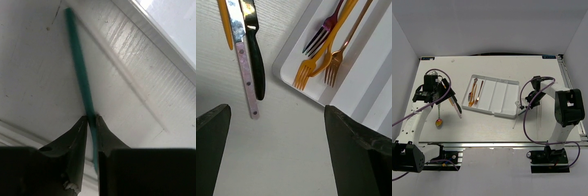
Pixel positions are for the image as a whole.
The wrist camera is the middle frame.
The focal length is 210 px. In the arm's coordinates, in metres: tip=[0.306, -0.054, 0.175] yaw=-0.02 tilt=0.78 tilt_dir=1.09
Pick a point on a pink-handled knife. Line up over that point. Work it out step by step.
Pink-handled knife: pixel (242, 57)
Where the gripper would land: (234, 76)
Gap right in the image ≈ 0.010 m
Gap up in the image ≈ 0.027 m
Image right, in the arm's axes = (cos(yaw), sin(yaw)) = (cos(-0.02), sin(-0.02)) = (1.000, -0.020)
Image up, in the arm's axes = (-sin(yaw), cos(yaw)) = (0.020, 1.000)
Move = gap right × image right + gap up × image up = 0.010 × (1.000, -0.020) + 0.027 × (0.020, 1.000) = (0.011, 0.027) m
Goal = tip + move = (0.306, -0.054) + (0.011, 0.027) = (0.317, -0.027) m
Distance to move = √(0.011² + 0.027²) = 0.029 m
Lined up to begin with (within 0.02 m)? 0.029 ≥ 0.02, so no
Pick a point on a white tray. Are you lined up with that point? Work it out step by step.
White tray: pixel (293, 46)
Where the gripper would land: (234, 76)
Gap right in the image ≈ 0.074 m
Gap up in the image ≈ 0.041 m
Image right, in the arm's axes = (cos(yaw), sin(yaw)) = (cos(-0.02), sin(-0.02)) = (1.000, -0.020)
Image up, in the arm's axes = (-sin(yaw), cos(yaw)) = (0.020, 1.000)
Move = gap right × image right + gap up × image up = 0.074 × (1.000, -0.020) + 0.041 × (0.020, 1.000) = (0.075, 0.040) m
Goal = tip + move = (0.306, -0.054) + (0.075, 0.040) = (0.381, -0.014) m
Distance to move = √(0.075² + 0.040²) = 0.085 m
Lined up (within 0.02 m)? 0.085 ≥ 0.02, so no
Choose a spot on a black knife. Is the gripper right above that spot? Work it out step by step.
Black knife: pixel (253, 36)
Where the gripper would land: (234, 76)
Gap right in the image ≈ 0.026 m
Gap up in the image ≈ 0.055 m
Image right, in the arm's axes = (cos(yaw), sin(yaw)) = (cos(-0.02), sin(-0.02)) = (1.000, -0.020)
Image up, in the arm's axes = (-sin(yaw), cos(yaw)) = (0.020, 1.000)
Move = gap right × image right + gap up × image up = 0.026 × (1.000, -0.020) + 0.055 × (0.020, 1.000) = (0.027, 0.054) m
Goal = tip + move = (0.306, -0.054) + (0.027, 0.054) = (0.333, 0.000) m
Distance to move = √(0.027² + 0.054²) = 0.060 m
Lined up (within 0.02 m)? 0.060 ≥ 0.02, so no
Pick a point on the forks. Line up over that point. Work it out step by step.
Forks: pixel (325, 45)
Where the gripper would land: (234, 76)
Gap right in the image ≈ 0.128 m
Gap up in the image ≈ 0.043 m
Image right, in the arm's axes = (cos(yaw), sin(yaw)) = (cos(-0.02), sin(-0.02)) = (1.000, -0.020)
Image up, in the arm's axes = (-sin(yaw), cos(yaw)) = (0.020, 1.000)
Move = gap right × image right + gap up × image up = 0.128 × (1.000, -0.020) + 0.043 × (0.020, 1.000) = (0.129, 0.040) m
Goal = tip + move = (0.306, -0.054) + (0.129, 0.040) = (0.435, -0.014) m
Distance to move = √(0.129² + 0.040²) = 0.135 m
Lined up to begin with (within 0.02 m)? 0.135 ≥ 0.02, so no
